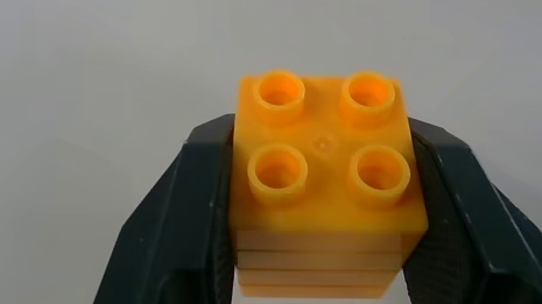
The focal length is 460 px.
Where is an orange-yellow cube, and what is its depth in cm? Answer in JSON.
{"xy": [325, 182], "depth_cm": 7.7}
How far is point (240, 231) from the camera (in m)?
0.07
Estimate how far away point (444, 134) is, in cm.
8.3
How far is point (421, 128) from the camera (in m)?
0.09
